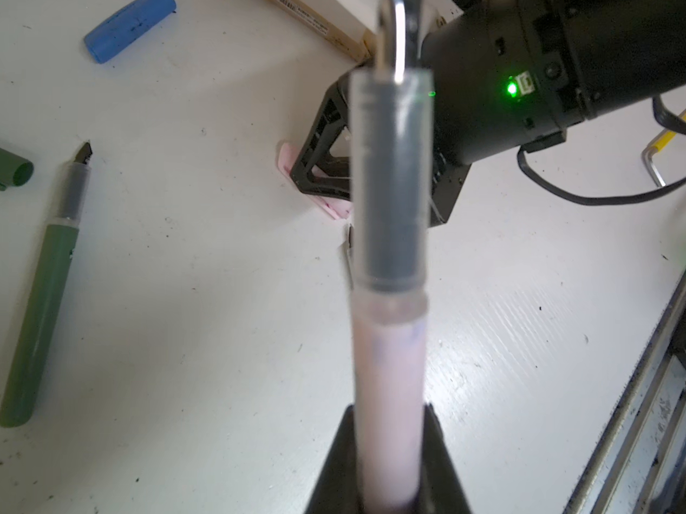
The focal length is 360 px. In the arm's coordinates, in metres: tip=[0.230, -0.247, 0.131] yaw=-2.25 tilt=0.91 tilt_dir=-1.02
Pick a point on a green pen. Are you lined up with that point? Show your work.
Green pen: at (41, 301)
Spot straight below the gripper: (299, 401)
Gap right in the image ≈ -0.117 m
Gap up in the image ≈ 0.042 m
Image right, in the arm's axes = (cos(yaw), sin(yaw)) = (cos(-2.25), sin(-2.25)) = (-0.628, -0.778)
Image up, in the arm's axes = (-sin(yaw), cos(yaw)) = (0.778, -0.628)
Move = gap right · image right + gap up · image up = -0.117 · (-0.628, -0.778) + 0.042 · (0.778, -0.628) = (0.106, 0.065) m
New position = tip + move = (0.230, -0.247) + (0.106, 0.065) = (0.336, -0.182) m
Distance to move = √(0.106² + 0.065²) = 0.124 m
Lined up (within 0.02 m)? 0.124 ≥ 0.02, so no
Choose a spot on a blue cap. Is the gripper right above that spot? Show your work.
Blue cap: at (130, 25)
Spot straight below the gripper: (299, 401)
Gap right in the image ≈ -0.113 m
Gap up in the image ≈ 0.186 m
Image right, in the arm's axes = (cos(yaw), sin(yaw)) = (cos(-2.25), sin(-2.25)) = (-0.628, -0.778)
Image up, in the arm's axes = (-sin(yaw), cos(yaw)) = (0.778, -0.628)
Move = gap right · image right + gap up · image up = -0.113 · (-0.628, -0.778) + 0.186 · (0.778, -0.628) = (0.216, -0.029) m
New position = tip + move = (0.230, -0.247) + (0.216, -0.029) = (0.446, -0.276) m
Distance to move = √(0.216² + (-0.029)²) = 0.218 m
Lined up (within 0.02 m)? 0.218 ≥ 0.02, so no
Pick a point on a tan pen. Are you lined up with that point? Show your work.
Tan pen: at (309, 19)
Spot straight below the gripper: (299, 401)
Gap right in the image ≈ -0.015 m (measured parallel to the ground, though from here the point appears right of the landing spot)
Gap up in the image ≈ 0.233 m
Image right, in the arm's axes = (cos(yaw), sin(yaw)) = (cos(-2.25), sin(-2.25)) = (-0.628, -0.778)
Image up, in the arm's axes = (-sin(yaw), cos(yaw)) = (0.778, -0.628)
Move = gap right · image right + gap up · image up = -0.015 · (-0.628, -0.778) + 0.233 · (0.778, -0.628) = (0.191, -0.135) m
New position = tip + move = (0.230, -0.247) + (0.191, -0.135) = (0.421, -0.382) m
Distance to move = √(0.191² + (-0.135)²) = 0.234 m
Lined up (within 0.02 m)? 0.234 ≥ 0.02, so no
